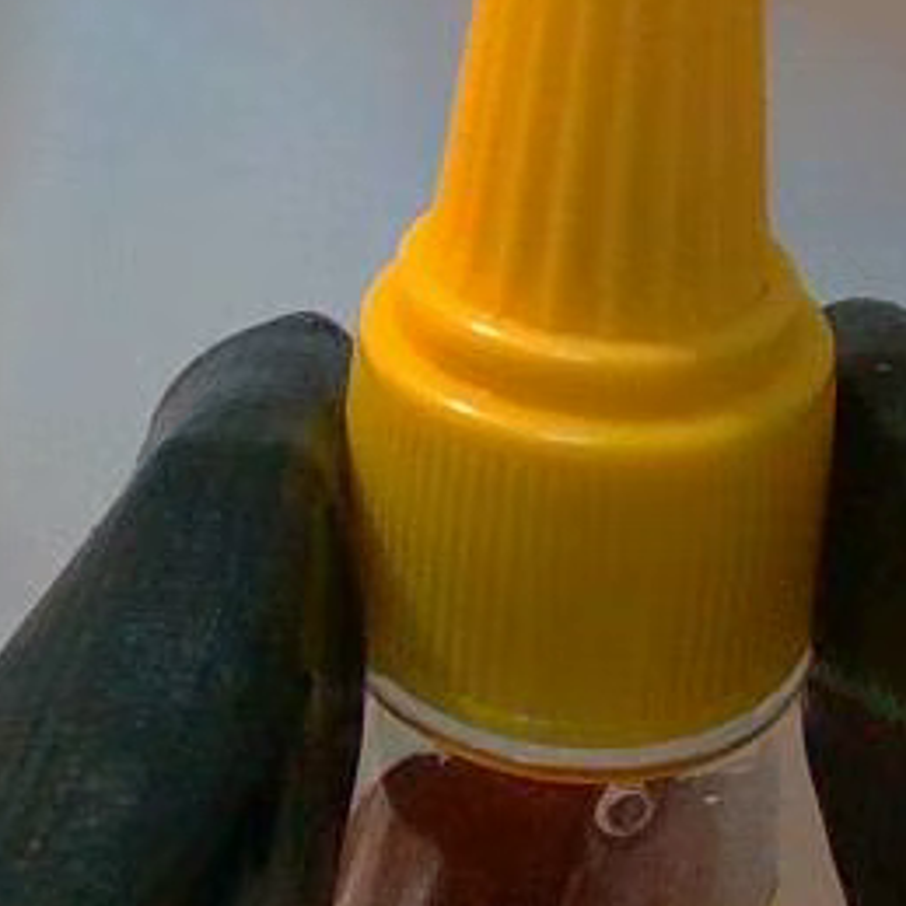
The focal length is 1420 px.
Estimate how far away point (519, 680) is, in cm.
7.5
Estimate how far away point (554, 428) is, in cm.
7.0
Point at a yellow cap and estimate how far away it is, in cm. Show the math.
Location: (592, 344)
Edges: (383, 276), (792, 276)
Apparent size = 792 - 383 = 409 px
Actual size ≈ 2.2 cm
Depth = focal length × actual size / apparent size = 1420 × 2.2 / 409 = 7.6 cm
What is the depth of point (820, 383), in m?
0.075
